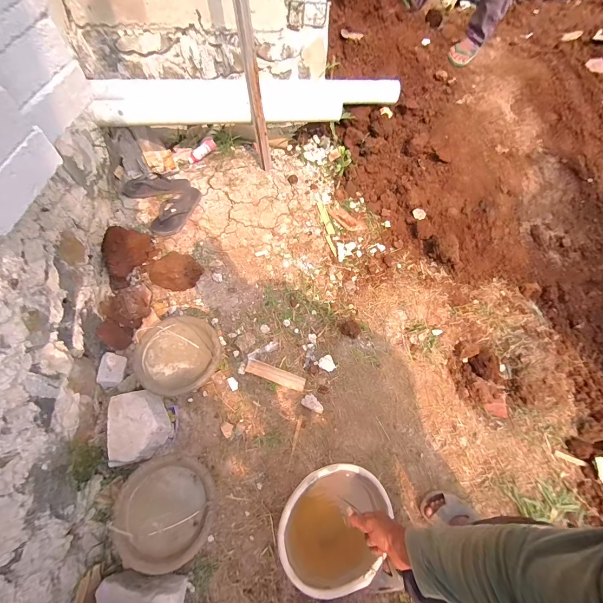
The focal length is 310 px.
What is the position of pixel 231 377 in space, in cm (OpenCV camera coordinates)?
(-24.8, 26.9, 109.9)

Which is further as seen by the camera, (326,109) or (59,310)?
(326,109)

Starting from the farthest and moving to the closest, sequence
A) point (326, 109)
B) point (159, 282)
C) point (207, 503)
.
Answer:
point (326, 109) → point (159, 282) → point (207, 503)

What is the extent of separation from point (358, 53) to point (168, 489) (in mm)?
2036

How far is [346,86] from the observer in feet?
4.948

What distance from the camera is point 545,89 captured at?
1.588m

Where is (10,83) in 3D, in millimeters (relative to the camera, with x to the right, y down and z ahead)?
(-485, -363, 517)

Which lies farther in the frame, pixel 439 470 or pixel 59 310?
pixel 439 470

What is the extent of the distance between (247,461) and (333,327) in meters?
0.553

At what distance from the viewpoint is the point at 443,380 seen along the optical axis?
1119 millimetres

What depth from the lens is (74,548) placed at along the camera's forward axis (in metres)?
0.845

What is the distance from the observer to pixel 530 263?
4.344ft

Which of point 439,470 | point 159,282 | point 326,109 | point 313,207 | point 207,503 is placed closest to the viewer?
point 207,503

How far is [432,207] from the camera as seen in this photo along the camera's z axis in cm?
143.1

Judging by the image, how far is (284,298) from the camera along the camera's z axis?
1.247m

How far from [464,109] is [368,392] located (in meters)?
1.516

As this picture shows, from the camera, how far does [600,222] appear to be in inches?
53.72

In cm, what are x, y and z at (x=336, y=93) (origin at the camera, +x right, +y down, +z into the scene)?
(17.2, -102.3, 152.9)

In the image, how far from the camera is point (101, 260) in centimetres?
113.4

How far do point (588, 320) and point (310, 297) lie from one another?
113.2 centimetres

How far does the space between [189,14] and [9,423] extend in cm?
149.4

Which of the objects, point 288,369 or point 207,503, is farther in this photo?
point 288,369

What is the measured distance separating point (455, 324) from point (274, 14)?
1.447m
